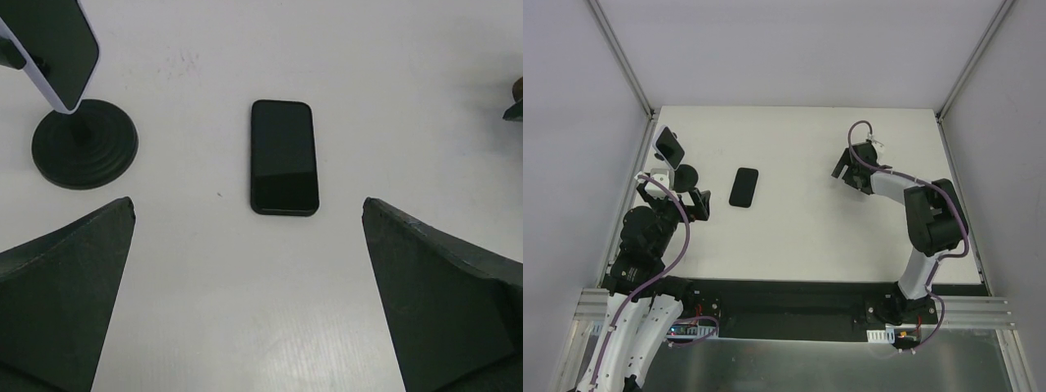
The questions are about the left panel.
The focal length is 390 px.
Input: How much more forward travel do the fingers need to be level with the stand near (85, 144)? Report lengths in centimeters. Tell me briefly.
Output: The stand near (85, 144): 20.0 centimeters.
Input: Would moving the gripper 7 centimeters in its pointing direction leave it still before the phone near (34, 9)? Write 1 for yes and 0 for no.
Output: 1
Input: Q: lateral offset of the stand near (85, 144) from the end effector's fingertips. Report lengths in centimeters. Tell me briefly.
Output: From here, 18.1 centimeters to the left.
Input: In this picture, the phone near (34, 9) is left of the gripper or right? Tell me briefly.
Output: Left, I think.
